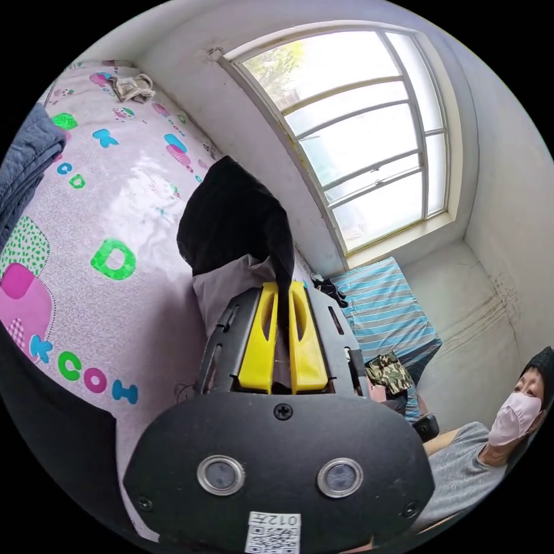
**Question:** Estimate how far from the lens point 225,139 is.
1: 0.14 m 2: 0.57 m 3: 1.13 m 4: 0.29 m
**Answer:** 3: 1.13 m

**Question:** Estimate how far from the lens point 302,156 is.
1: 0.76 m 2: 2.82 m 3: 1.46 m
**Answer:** 3: 1.46 m

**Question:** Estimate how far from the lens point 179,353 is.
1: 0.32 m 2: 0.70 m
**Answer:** 1: 0.32 m

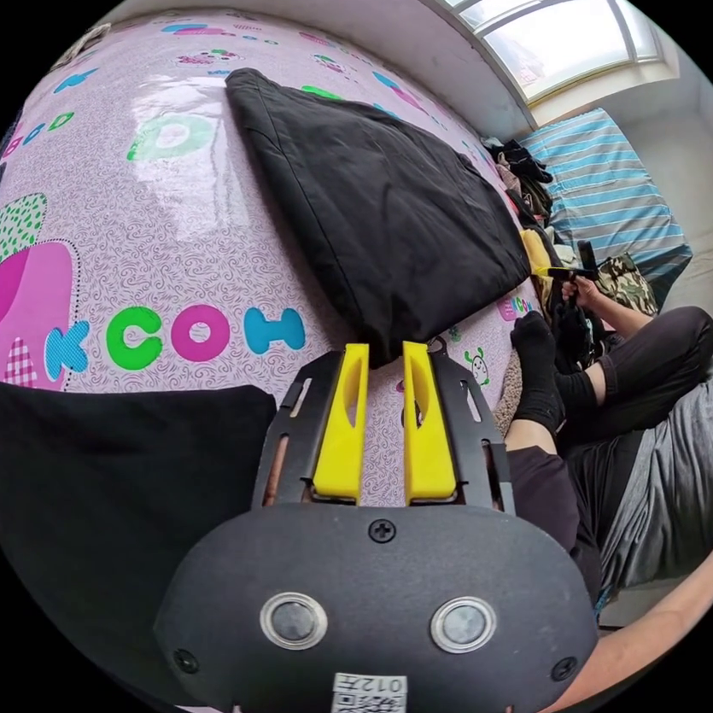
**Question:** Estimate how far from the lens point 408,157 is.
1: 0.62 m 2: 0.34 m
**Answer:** 2: 0.34 m

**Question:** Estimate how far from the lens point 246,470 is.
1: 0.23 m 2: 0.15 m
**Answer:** 2: 0.15 m

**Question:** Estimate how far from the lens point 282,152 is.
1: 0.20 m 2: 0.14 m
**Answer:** 1: 0.20 m

